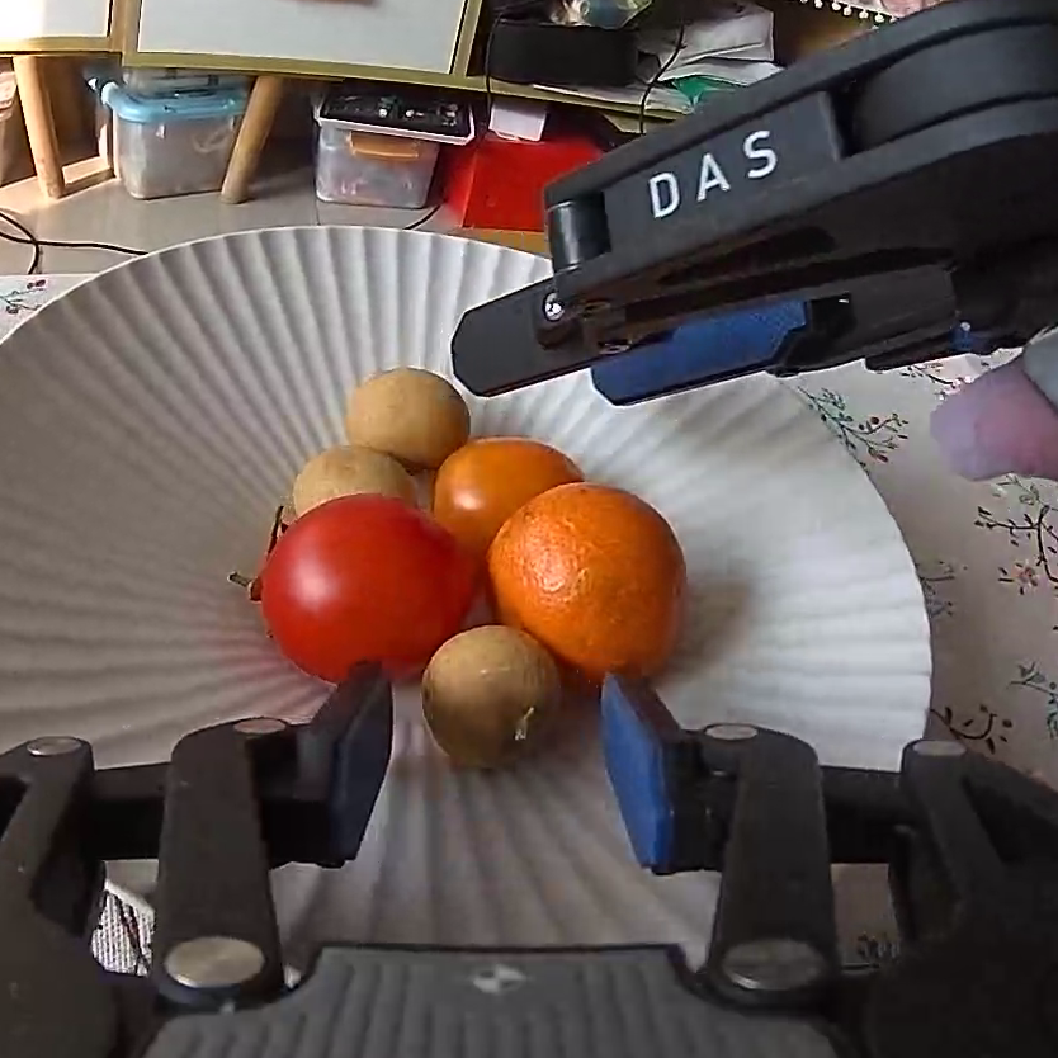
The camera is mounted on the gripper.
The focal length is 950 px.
**Point to a small brown fruit.**
<490, 695>

**Point to the red tomato.**
<367, 584>

**So how far away from us is the white ribbed plate near <81, 467> in this picture? Round it.**
19 centimetres

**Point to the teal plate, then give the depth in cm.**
No teal plate in view

